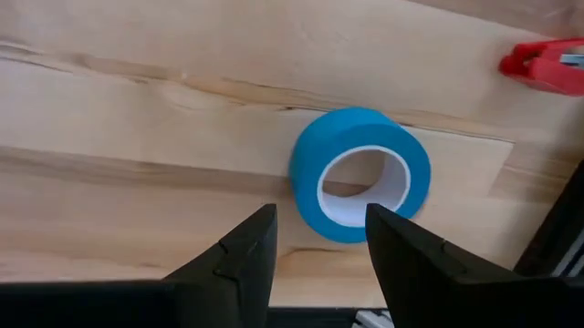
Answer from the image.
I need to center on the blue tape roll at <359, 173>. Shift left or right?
right
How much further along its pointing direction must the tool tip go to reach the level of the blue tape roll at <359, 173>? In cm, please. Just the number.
4.9
